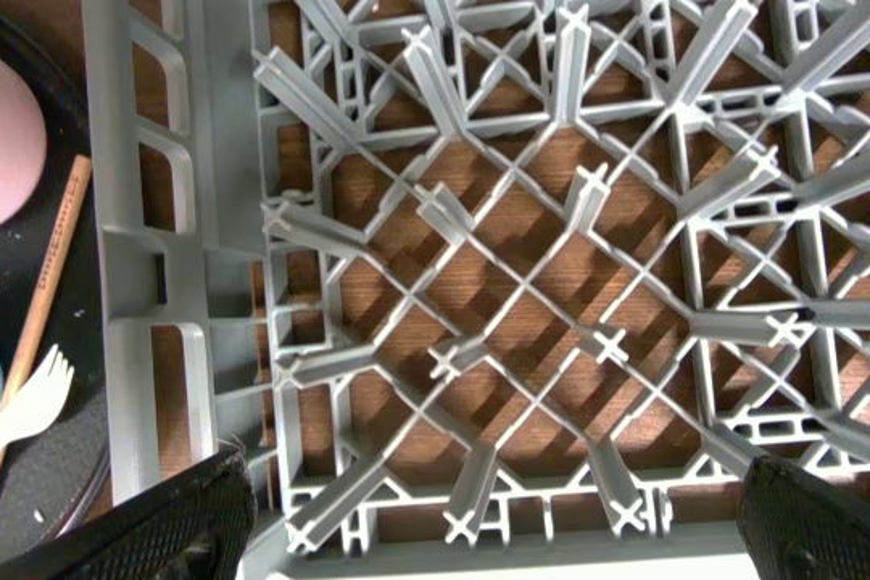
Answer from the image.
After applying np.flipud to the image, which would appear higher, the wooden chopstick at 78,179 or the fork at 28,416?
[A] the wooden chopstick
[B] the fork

[B]

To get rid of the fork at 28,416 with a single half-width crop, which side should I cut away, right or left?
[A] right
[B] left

[B]

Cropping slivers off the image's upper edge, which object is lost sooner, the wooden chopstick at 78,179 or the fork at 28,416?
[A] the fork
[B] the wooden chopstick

[B]

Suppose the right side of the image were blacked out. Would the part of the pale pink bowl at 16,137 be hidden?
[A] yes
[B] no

[B]

